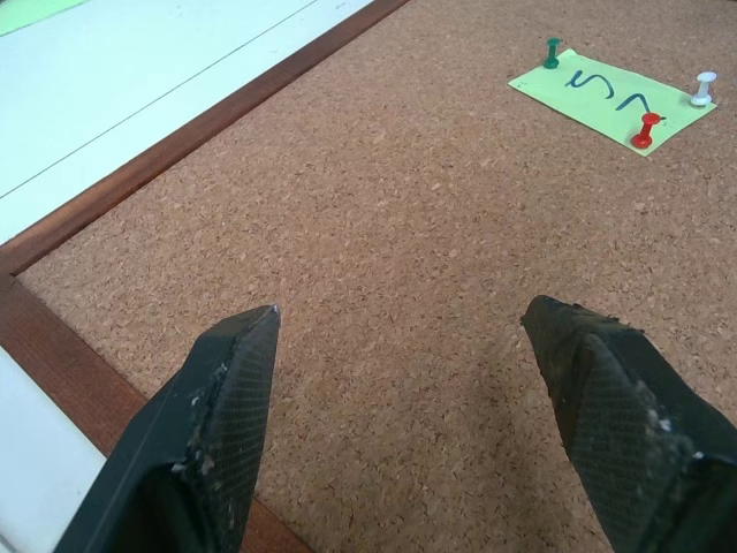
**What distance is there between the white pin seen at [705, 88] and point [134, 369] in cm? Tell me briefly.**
The distance separating the white pin seen at [705, 88] and point [134, 369] is roughly 25.7 centimetres.

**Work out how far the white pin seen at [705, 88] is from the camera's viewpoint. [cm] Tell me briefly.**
The camera sees the white pin seen at [705, 88] at a depth of 19.7 centimetres.

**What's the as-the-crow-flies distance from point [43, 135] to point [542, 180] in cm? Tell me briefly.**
A straight line from point [43, 135] to point [542, 180] would be 26.4 centimetres long.

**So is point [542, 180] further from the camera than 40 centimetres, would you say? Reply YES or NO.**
NO

